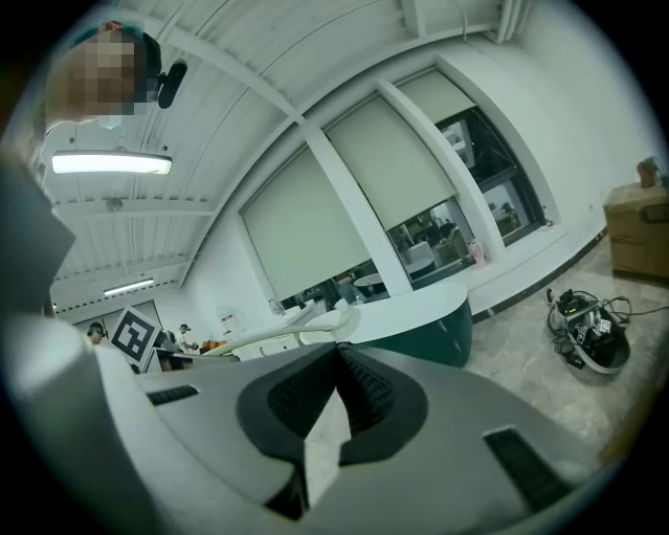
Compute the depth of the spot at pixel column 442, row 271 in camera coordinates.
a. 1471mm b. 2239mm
a
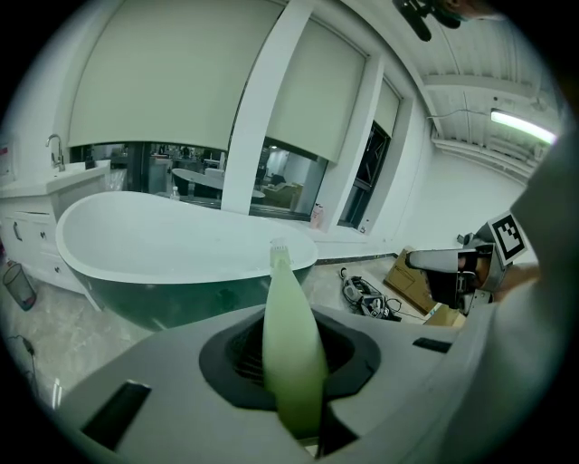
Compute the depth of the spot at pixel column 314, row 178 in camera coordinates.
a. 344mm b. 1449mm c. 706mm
b
